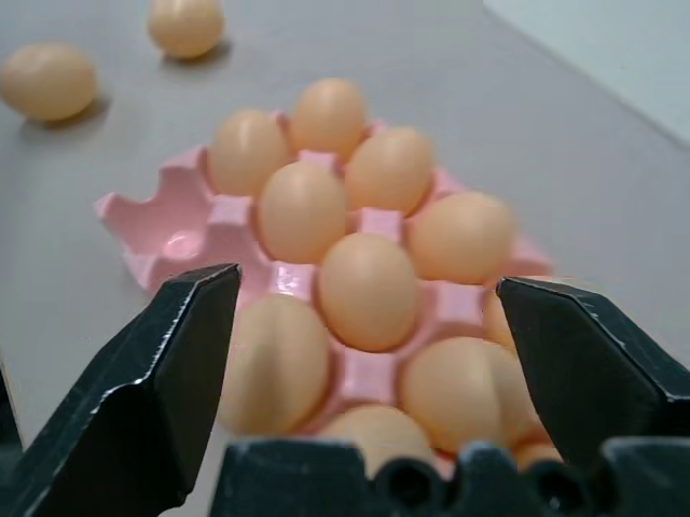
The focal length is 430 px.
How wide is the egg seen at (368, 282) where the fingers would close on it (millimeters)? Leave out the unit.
38

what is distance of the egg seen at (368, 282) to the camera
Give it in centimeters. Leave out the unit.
15.4

